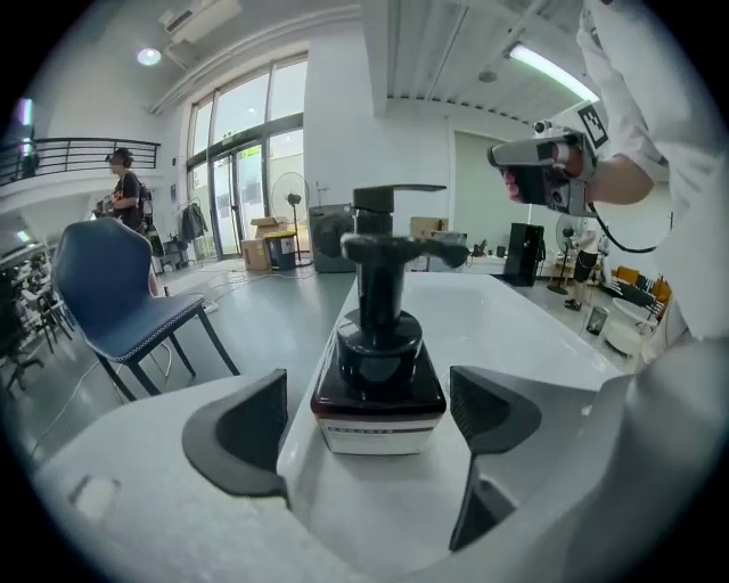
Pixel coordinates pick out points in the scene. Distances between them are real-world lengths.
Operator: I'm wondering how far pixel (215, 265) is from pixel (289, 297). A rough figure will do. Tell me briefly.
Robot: Somewhere around 2.7 m.
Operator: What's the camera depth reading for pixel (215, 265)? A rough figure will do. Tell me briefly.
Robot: It's about 2.8 m away.
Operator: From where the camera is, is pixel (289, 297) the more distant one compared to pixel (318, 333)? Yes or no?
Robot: Yes
